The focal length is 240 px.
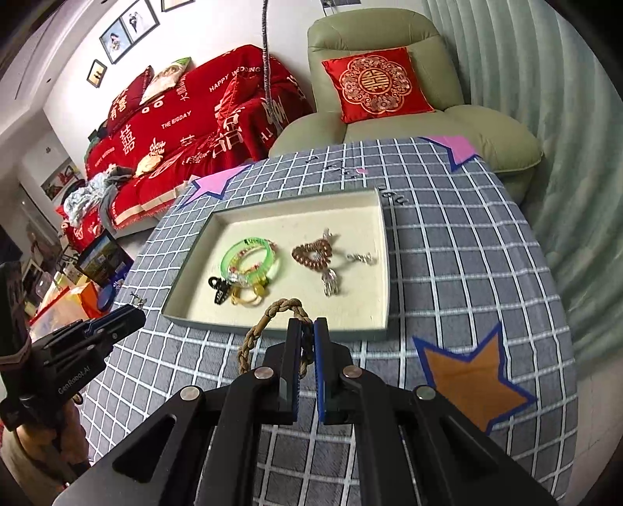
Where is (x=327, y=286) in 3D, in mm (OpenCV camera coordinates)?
(26, 23, 276)

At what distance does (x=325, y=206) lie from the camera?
1.176 feet

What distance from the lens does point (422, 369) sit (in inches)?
7.61

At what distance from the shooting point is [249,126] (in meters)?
0.834

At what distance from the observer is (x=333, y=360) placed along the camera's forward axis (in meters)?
0.083

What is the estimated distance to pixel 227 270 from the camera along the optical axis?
320 millimetres

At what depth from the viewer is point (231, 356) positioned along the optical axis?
0.259 m

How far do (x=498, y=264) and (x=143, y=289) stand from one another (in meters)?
0.585

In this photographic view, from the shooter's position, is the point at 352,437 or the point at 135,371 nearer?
the point at 352,437

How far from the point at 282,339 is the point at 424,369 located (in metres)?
0.152

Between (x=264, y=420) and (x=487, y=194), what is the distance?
416 mm

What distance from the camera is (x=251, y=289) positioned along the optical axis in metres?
0.309

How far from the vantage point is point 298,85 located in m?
1.272

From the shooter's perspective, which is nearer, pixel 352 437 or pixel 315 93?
pixel 352 437

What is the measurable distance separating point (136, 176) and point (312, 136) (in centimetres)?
159.0

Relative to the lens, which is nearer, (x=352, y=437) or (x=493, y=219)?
(x=352, y=437)

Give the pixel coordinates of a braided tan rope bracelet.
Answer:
[269, 323]

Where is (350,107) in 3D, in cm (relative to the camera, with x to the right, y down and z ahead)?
(19.1, -67.3, 84.1)
